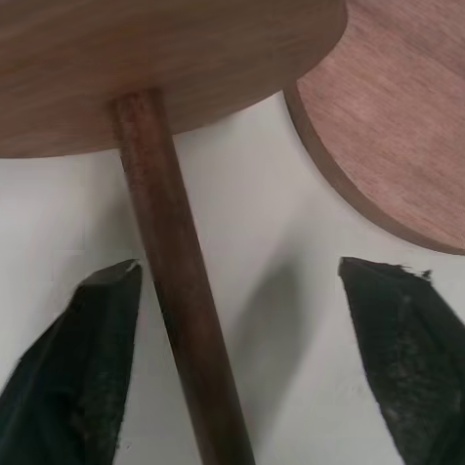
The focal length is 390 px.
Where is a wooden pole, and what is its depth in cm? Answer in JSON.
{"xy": [177, 294], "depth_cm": 8.3}
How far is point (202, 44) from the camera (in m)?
0.07
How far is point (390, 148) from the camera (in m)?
0.13
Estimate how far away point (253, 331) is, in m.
0.13
